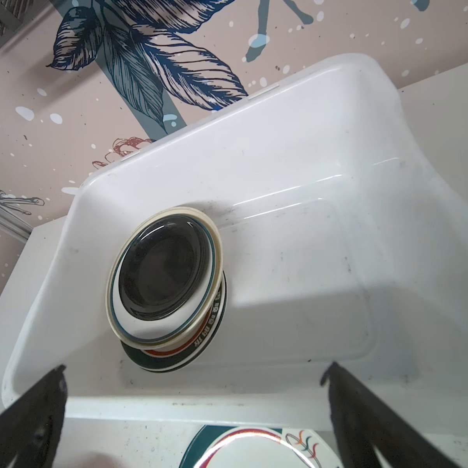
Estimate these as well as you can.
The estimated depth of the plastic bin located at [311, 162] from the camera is thirty-six centimetres.
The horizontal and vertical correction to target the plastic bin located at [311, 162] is sixteen centimetres to the right and zero centimetres up.
